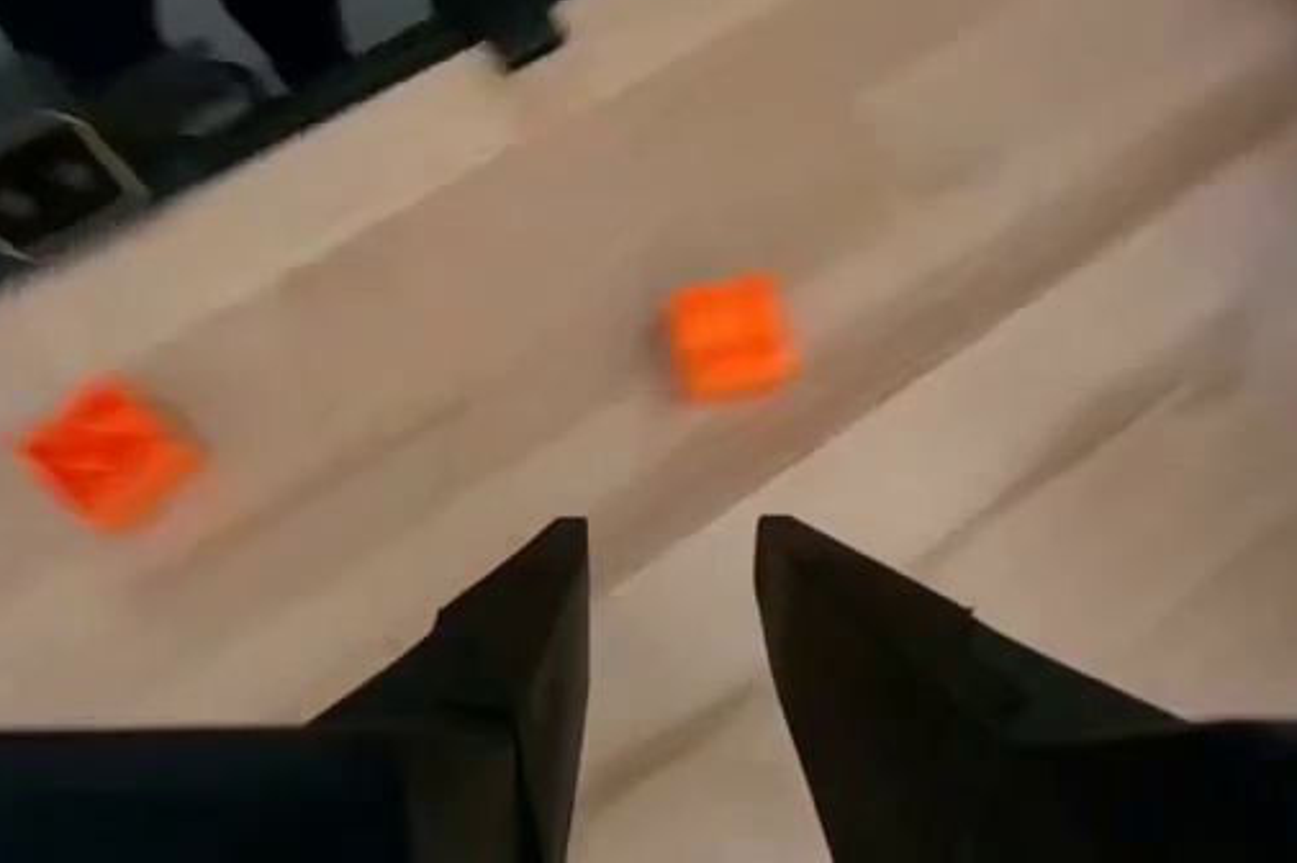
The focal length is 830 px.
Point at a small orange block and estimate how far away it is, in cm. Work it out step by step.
Position in the image: (111, 455)
Opposite edges: (64, 411), (158, 505)
Span in the image = √((158 − 64)² + (505 − 411)²) = 133 px
Physical span ≈ 3.6 cm
Distance = focal length × physical span ÷ span in the image = 830 × 3.6 ÷ 133 = 22.5 cm
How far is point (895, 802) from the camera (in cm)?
6.7
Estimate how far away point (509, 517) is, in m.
0.248
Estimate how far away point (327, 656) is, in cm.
23.4
